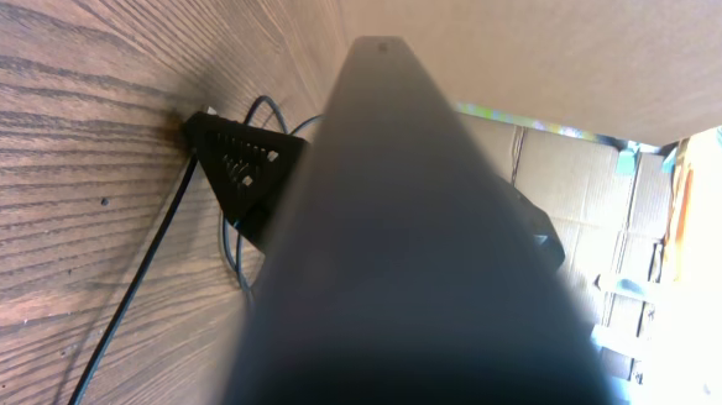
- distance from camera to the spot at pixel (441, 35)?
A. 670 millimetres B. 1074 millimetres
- A. 670 millimetres
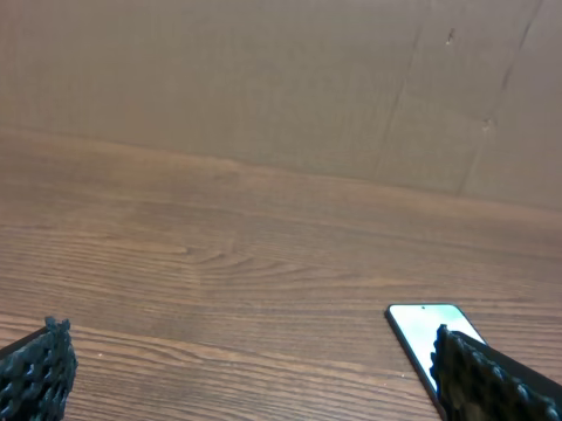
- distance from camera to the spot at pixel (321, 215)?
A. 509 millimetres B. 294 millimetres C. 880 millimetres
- A. 509 millimetres
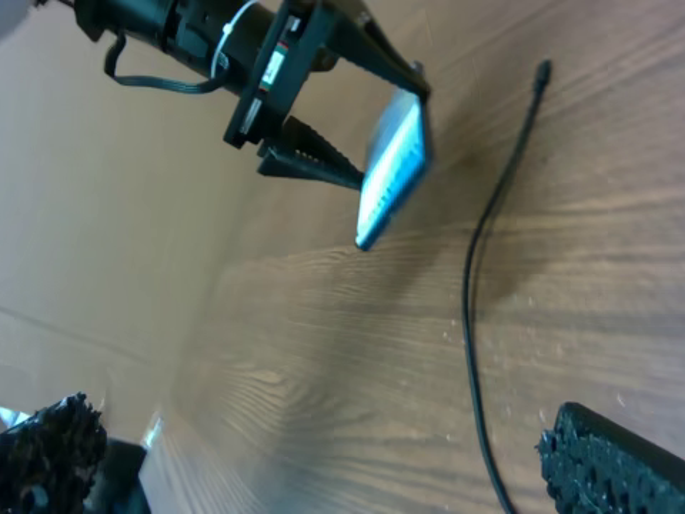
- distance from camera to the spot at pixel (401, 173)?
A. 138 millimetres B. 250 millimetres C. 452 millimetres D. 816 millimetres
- B. 250 millimetres
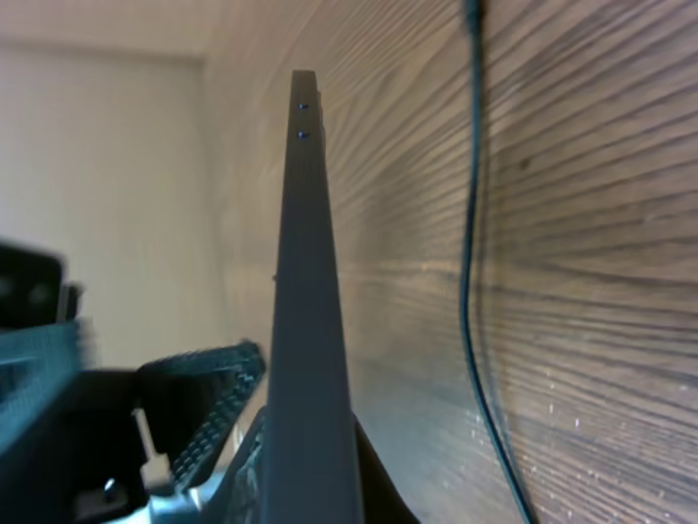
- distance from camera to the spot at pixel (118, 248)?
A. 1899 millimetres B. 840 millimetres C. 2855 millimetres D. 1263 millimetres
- B. 840 millimetres
